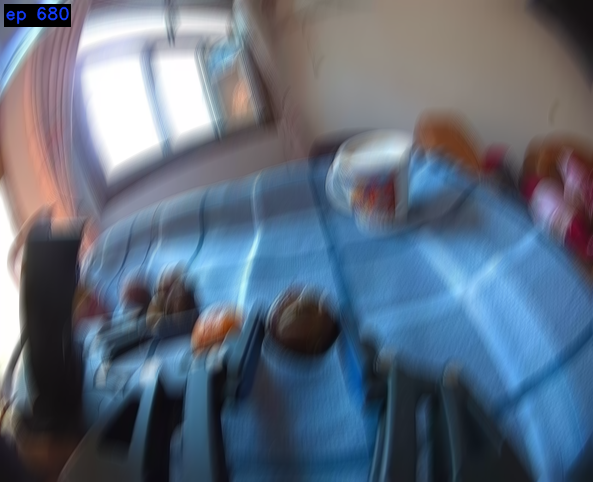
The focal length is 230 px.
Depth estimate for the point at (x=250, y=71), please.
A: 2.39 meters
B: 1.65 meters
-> B
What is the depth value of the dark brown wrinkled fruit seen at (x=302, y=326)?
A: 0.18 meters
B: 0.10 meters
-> B
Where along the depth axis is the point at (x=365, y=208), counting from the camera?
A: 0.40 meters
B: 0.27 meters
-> B
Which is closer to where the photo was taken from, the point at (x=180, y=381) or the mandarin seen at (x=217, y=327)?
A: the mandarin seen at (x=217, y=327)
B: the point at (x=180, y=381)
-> B
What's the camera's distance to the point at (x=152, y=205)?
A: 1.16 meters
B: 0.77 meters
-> A
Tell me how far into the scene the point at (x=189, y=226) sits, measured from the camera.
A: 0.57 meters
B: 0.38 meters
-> B
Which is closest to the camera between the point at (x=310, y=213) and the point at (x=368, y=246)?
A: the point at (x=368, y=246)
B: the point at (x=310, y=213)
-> A
